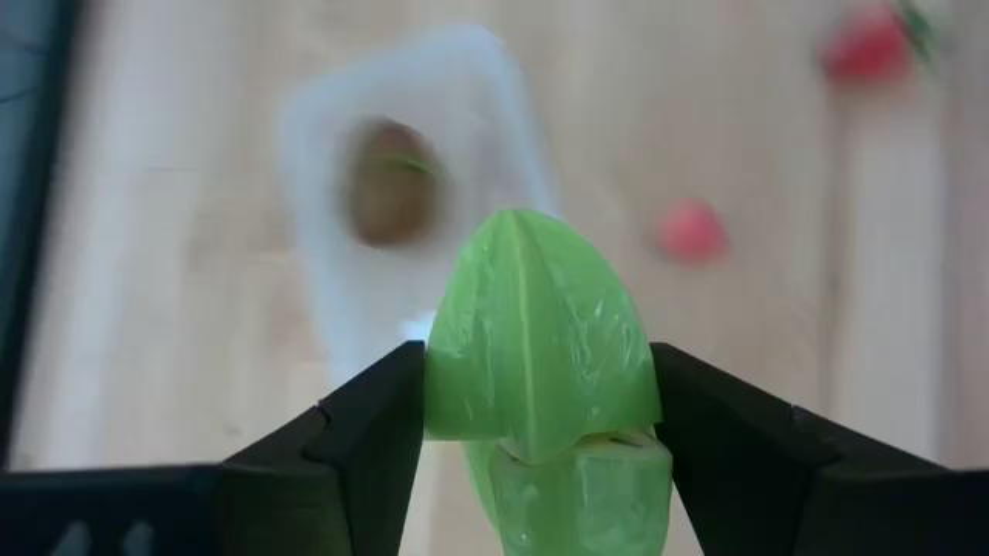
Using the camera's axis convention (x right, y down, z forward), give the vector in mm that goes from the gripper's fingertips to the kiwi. (-62, -66, 136)
